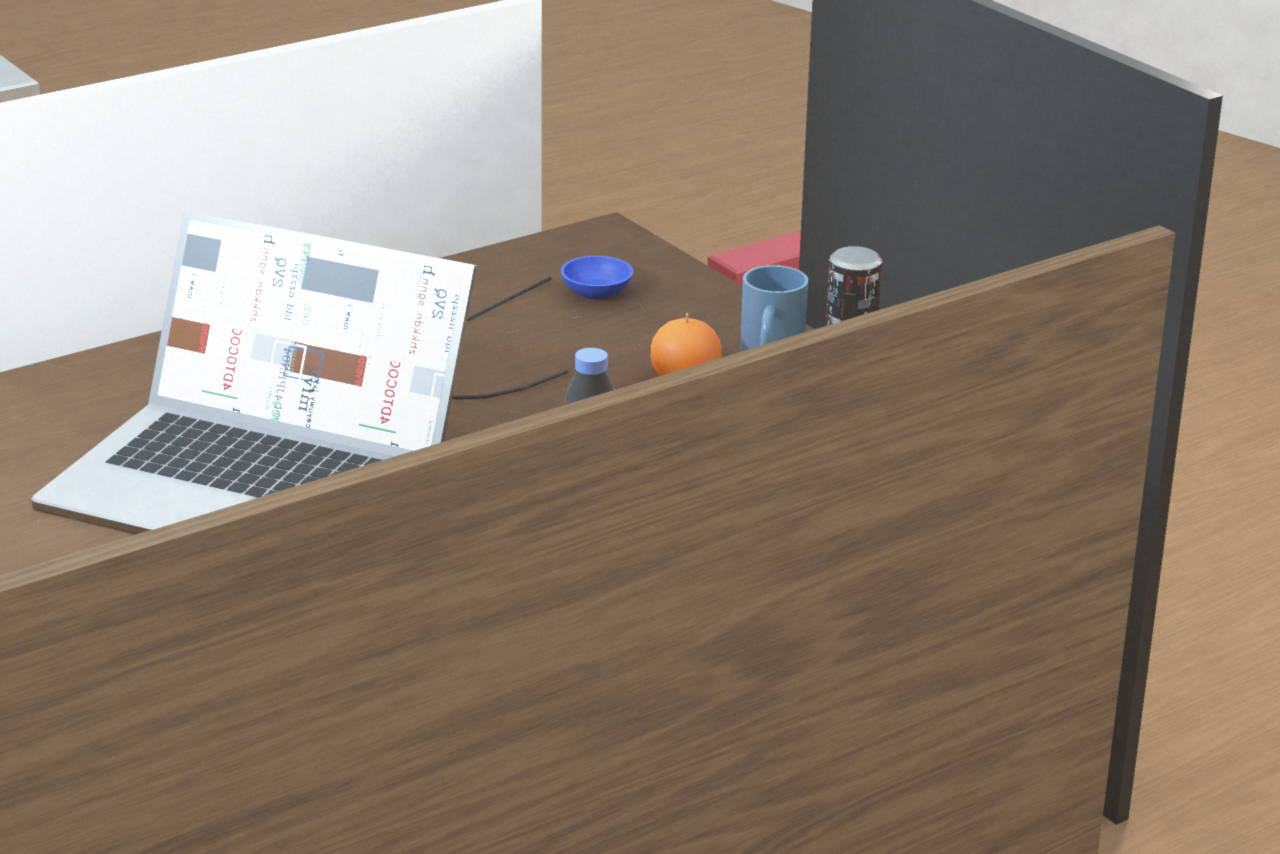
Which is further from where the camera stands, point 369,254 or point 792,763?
point 369,254

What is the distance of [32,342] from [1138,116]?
1.233 metres

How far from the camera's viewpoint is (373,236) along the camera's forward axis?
10.155 feet

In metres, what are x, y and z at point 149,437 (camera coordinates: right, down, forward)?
(-0.477, 0.010, 2.520)

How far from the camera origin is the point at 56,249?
112.38 inches

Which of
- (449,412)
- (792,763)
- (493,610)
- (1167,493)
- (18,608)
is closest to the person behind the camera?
(18,608)

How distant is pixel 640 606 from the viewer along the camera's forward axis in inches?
82.99

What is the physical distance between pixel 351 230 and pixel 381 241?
47mm

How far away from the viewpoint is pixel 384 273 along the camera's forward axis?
2.504 m

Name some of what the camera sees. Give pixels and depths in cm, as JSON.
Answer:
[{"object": "bowl", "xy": [596, 276], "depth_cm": 288.1}, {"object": "laptop", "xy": [275, 374], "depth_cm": 254.0}]

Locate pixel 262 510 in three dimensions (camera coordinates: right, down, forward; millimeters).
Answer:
(-270, 60, 1848)

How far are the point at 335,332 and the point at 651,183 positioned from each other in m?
2.275

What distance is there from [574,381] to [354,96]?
718 millimetres

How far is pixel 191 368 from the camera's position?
2571 millimetres

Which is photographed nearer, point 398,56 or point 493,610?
point 493,610

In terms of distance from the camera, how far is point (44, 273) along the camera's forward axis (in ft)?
9.376

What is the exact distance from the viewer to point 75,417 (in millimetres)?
2581

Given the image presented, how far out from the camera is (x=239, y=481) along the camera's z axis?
2.447 meters
